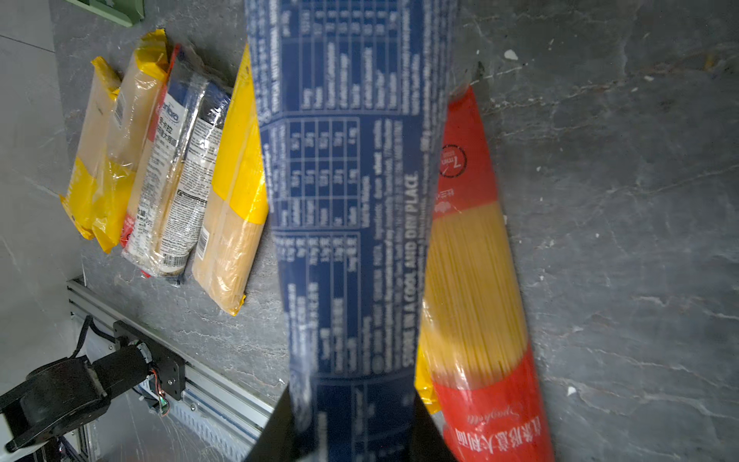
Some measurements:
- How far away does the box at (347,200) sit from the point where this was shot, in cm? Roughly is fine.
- It's about 5 centimetres away.
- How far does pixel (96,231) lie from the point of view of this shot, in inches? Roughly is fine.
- 15 inches or so.
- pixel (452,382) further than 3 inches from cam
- yes
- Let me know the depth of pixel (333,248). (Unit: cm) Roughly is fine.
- The camera is 6 centimetres from pixel (333,248).
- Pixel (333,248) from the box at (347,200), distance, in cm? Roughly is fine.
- Roughly 1 centimetre in a straight line.
